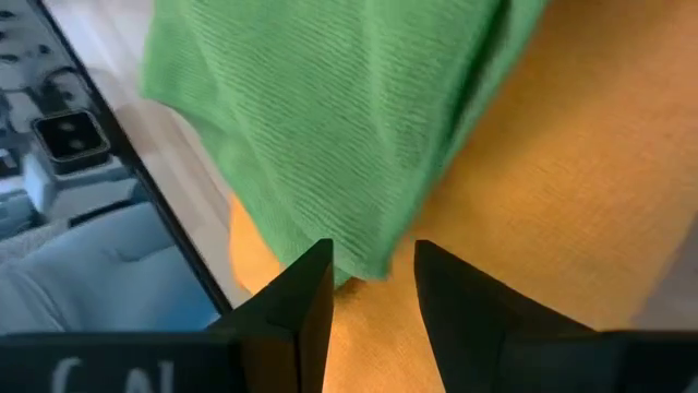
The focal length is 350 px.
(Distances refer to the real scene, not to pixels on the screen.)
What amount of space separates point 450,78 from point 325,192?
57 mm

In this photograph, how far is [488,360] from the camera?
0.211ft

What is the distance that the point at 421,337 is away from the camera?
12.3 centimetres

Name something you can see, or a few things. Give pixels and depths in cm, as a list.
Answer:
- green towel (365,257): 12.2 cm
- orange cloth (545,219): 8.8 cm

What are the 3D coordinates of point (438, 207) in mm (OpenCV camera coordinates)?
(29, 3, 114)

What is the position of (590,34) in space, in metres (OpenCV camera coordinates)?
(0.055, -0.037, 0.079)

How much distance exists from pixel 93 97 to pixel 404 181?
0.343m

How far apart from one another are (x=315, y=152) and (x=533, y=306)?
0.283 feet

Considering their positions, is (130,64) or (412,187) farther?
(130,64)

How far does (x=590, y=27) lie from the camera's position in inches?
3.13

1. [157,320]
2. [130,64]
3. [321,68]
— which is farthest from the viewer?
[157,320]

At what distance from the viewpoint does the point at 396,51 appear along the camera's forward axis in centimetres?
9.9

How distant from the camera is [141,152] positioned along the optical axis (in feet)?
1.022

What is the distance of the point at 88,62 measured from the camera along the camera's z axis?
314 mm

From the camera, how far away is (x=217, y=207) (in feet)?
0.841

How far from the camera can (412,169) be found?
0.107 m

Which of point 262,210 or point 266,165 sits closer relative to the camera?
point 266,165

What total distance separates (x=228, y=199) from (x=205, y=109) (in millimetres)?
71
